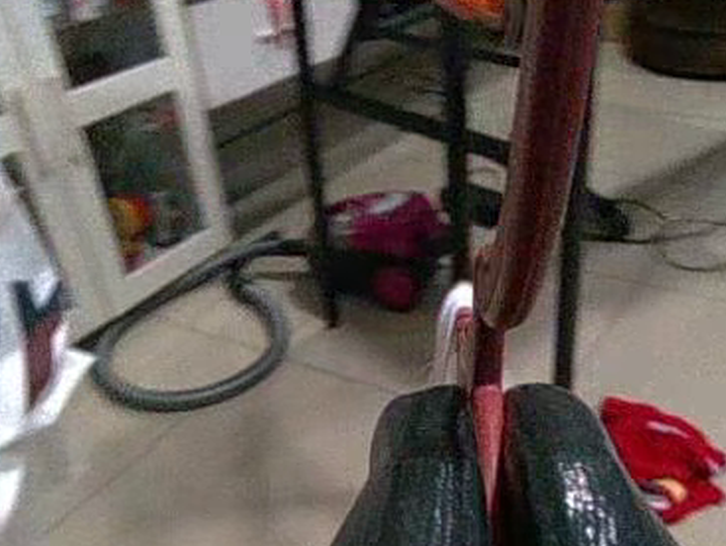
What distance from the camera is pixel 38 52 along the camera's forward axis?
127.5 centimetres

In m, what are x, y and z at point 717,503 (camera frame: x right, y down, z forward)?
(0.470, 0.305, 1.017)

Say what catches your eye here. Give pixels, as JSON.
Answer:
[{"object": "red hanger", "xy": [537, 135]}]

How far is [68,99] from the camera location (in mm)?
1323

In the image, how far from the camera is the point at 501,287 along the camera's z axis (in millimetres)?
75

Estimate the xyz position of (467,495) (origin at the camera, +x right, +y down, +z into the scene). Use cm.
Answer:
(0.9, 1.9, 6.9)

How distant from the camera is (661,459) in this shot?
104.2cm

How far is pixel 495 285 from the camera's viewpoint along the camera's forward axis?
7.6 centimetres

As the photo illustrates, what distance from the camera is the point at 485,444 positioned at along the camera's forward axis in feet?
0.267

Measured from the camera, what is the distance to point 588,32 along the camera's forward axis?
2.43 inches

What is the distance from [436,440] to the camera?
75 millimetres

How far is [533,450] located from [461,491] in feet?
0.033
